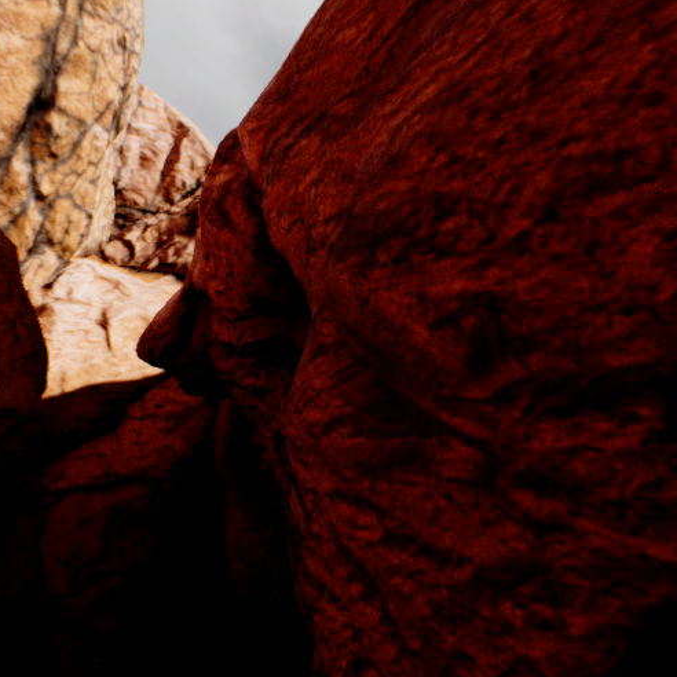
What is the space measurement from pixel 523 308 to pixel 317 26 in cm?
427

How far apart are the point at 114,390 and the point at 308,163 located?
62.3ft

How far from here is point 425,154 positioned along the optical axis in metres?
2.62

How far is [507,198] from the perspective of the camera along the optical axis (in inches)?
90.7

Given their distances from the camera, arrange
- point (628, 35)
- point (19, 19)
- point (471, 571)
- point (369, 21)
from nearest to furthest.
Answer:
point (628, 35) → point (471, 571) → point (369, 21) → point (19, 19)

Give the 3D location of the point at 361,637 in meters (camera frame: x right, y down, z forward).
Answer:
(0.16, 2.24, 3.54)

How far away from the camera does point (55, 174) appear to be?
60.6ft

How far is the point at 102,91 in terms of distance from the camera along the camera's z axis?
63.4 ft

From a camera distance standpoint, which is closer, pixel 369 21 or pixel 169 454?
pixel 369 21

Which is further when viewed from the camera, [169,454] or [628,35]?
[169,454]

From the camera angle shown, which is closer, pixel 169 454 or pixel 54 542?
pixel 54 542

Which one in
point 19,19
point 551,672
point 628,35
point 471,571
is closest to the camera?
point 628,35

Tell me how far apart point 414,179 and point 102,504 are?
59.5 feet

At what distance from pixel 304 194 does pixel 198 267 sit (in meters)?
6.79

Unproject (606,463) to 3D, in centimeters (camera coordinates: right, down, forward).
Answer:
(128, 59, 221)

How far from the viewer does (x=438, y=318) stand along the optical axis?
2514 mm

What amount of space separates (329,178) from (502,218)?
1814 mm

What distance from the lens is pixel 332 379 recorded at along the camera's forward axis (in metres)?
3.84

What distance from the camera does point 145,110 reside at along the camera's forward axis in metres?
38.2

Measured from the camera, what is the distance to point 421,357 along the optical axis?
2.79 m

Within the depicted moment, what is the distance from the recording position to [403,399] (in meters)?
3.32

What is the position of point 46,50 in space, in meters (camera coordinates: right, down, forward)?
(-11.31, -11.16, 15.79)

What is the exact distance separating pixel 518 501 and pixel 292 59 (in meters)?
5.01
